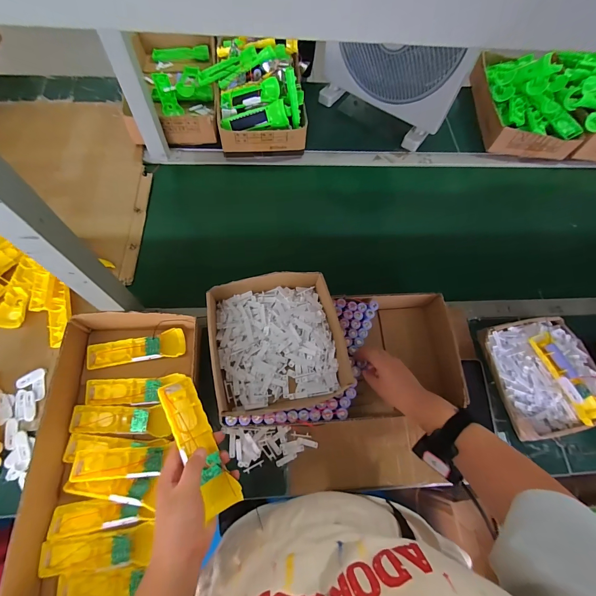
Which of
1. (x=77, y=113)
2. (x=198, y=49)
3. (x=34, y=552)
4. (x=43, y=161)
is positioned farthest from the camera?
(x=198, y=49)

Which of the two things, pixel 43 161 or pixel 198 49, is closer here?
pixel 43 161

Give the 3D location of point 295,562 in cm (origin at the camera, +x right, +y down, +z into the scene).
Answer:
(-0.2, 22.0, 26.3)

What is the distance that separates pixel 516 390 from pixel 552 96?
2.754ft

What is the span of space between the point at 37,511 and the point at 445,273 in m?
1.329

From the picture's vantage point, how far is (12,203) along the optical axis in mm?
313

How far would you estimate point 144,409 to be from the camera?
0.533m

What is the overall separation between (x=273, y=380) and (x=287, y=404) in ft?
0.145

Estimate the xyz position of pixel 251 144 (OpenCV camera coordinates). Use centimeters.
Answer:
(-11.2, -37.2, 76.6)

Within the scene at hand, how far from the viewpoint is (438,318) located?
1.974 feet

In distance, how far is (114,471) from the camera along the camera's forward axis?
0.472 metres

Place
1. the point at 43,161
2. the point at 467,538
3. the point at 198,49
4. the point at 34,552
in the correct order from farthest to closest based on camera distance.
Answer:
the point at 198,49 > the point at 43,161 > the point at 467,538 > the point at 34,552

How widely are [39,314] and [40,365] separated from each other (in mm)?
101

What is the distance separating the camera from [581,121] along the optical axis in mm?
854

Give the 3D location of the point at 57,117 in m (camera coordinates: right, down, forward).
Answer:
(-0.617, -0.464, 0.813)

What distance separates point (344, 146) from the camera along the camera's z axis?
95.4cm

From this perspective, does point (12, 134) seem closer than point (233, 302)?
No

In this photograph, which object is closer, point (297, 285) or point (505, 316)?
point (297, 285)

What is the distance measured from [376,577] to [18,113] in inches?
45.78

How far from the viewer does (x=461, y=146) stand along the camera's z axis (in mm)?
893

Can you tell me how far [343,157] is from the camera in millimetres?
851

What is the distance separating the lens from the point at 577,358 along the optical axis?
59.8cm

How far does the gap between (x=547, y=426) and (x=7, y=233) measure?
2.713ft
